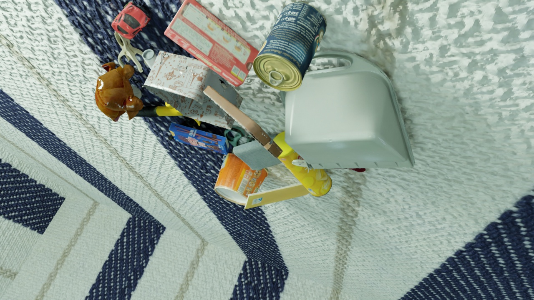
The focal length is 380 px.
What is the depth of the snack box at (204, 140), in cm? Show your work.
Edges: (169, 130), (231, 147)
Physical span across the view ≈ 17.8 cm
Span in the image = √((231 - 169)² + (147 - 130)²) = 64 px
Depth = focal length · physical span / span in the image = 380 · 17.8 / 64 = 105.7 cm
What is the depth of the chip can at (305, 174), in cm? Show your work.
Edges: (275, 136), (327, 193)
Physical span across the view ≈ 19.2 cm
Span in the image = √((327 - 275)² + (193 - 136)²) = 77 px
Depth = focal length · physical span / span in the image = 380 · 19.2 / 77 = 94.8 cm
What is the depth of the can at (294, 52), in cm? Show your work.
Edges: (311, 6), (271, 87)
Physical span across the view ≈ 13.3 cm
Span in the image = √((311 - 271)² + (87 - 6)²) = 90 px
Depth = focal length · physical span / span in the image = 380 · 13.3 / 90 = 56.2 cm
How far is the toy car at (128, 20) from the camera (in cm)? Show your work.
Edges: (141, 9), (120, 34)
Physical span across the view ≈ 6.3 cm
Span in the image = √((141 - 120)² + (34 - 9)²) = 33 px
Depth = focal length · physical span / span in the image = 380 · 6.3 / 33 = 72.5 cm
